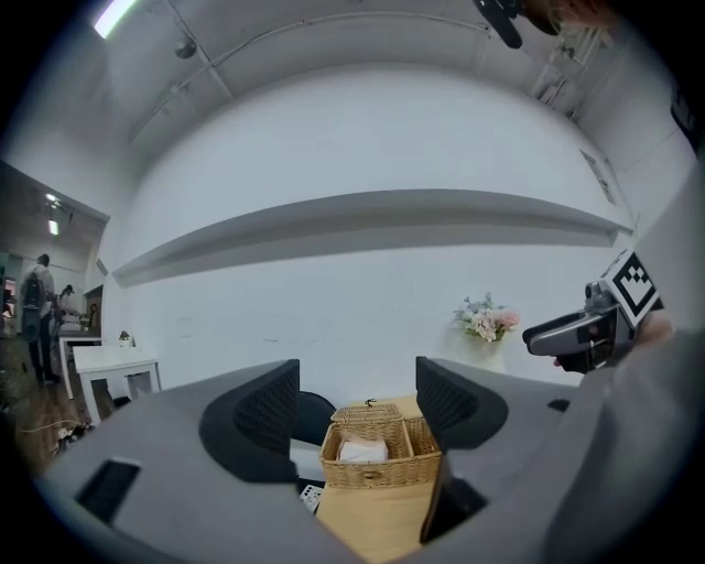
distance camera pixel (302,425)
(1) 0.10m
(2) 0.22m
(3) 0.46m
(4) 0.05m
3
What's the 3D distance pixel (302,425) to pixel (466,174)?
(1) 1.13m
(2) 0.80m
1
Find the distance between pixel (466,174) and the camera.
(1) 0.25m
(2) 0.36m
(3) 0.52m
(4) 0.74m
3
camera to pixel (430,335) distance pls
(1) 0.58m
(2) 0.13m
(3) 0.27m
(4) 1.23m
1
